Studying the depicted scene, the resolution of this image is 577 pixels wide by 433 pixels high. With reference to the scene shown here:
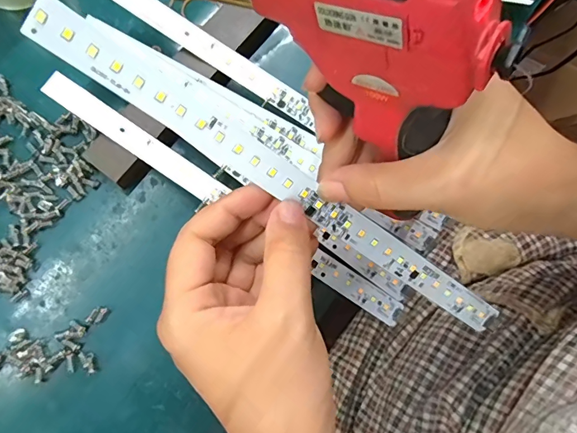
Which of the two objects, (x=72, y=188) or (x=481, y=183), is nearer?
(x=481, y=183)

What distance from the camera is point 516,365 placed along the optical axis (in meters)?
0.31

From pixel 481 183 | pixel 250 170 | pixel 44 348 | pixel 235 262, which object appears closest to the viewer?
pixel 481 183

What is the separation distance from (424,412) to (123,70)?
288 millimetres

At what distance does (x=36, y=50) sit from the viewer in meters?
0.31

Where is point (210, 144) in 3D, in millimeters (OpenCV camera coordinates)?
(-35, -32, 184)

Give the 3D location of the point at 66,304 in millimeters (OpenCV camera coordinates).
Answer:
(-149, 58, 275)

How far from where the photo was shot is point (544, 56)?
797 millimetres

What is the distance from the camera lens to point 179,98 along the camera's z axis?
17.2 centimetres

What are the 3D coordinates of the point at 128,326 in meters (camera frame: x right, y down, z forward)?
(-0.108, 0.073, 0.280)

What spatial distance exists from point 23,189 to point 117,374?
0.462ft

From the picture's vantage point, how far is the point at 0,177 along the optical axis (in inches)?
10.93

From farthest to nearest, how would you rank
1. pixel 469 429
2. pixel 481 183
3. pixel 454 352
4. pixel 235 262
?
1. pixel 454 352
2. pixel 469 429
3. pixel 235 262
4. pixel 481 183

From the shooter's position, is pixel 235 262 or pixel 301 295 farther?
pixel 235 262

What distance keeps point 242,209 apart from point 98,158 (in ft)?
0.44

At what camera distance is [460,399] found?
0.965ft

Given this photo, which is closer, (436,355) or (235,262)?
(235,262)

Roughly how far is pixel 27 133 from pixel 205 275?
0.20 metres

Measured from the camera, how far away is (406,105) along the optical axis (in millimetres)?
160

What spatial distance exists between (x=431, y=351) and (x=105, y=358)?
23.8cm

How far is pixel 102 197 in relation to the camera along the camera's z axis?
29.1 cm

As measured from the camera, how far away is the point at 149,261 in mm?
289

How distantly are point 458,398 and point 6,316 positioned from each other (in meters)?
0.30
